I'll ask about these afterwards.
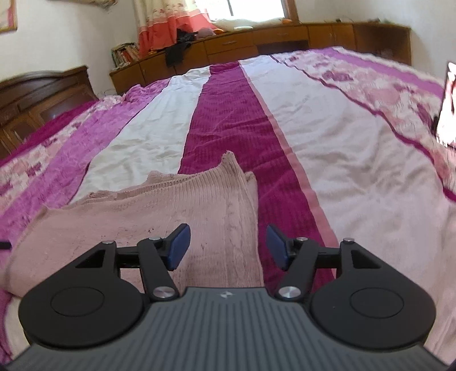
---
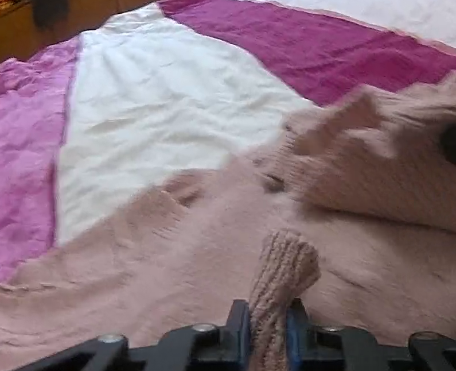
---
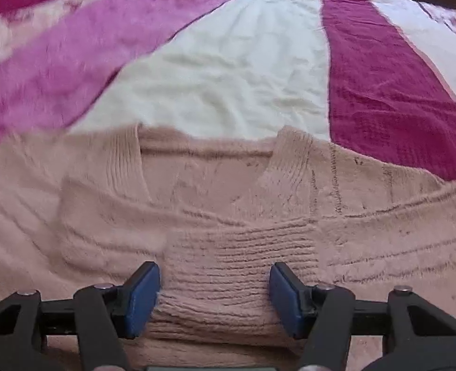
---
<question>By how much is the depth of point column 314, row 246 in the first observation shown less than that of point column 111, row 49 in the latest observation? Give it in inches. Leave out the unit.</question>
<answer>19.7</answer>
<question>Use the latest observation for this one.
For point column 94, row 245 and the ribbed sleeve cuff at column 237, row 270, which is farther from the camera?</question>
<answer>point column 94, row 245</answer>
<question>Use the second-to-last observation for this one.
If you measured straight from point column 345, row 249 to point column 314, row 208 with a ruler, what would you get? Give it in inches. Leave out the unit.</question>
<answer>1.5</answer>
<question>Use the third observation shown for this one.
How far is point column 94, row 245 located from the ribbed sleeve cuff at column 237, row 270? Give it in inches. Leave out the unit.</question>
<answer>3.8</answer>
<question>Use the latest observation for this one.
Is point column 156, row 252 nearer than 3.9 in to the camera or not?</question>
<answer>no</answer>
